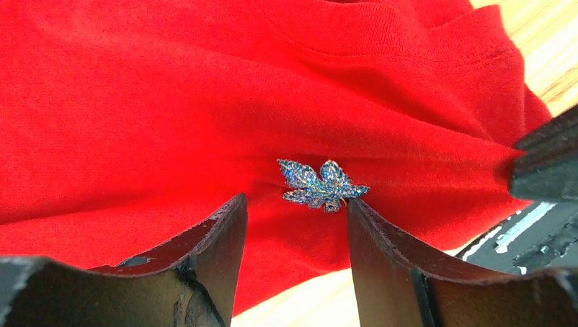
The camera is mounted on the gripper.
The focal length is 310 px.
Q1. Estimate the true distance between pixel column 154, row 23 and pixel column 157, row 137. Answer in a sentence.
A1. The 3D distance between pixel column 154, row 23 and pixel column 157, row 137 comes to 5.8 centimetres.

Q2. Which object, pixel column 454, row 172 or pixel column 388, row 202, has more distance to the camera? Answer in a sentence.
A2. Of the pair pixel column 454, row 172 and pixel column 388, row 202, the one farther out is pixel column 388, row 202.

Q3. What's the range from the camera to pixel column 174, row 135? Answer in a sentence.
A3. The camera is separated from pixel column 174, row 135 by 16.8 centimetres.

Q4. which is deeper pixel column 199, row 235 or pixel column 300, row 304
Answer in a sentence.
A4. From the camera's viewpoint, the farther of pixel column 199, row 235 and pixel column 300, row 304 is pixel column 300, row 304.

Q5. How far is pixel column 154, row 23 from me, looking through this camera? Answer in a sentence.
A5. Pixel column 154, row 23 has a depth from the camera of 15.9 centimetres.

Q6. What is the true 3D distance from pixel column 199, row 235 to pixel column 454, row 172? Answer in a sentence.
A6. The real-world distance between pixel column 199, row 235 and pixel column 454, row 172 is approximately 8.5 centimetres.

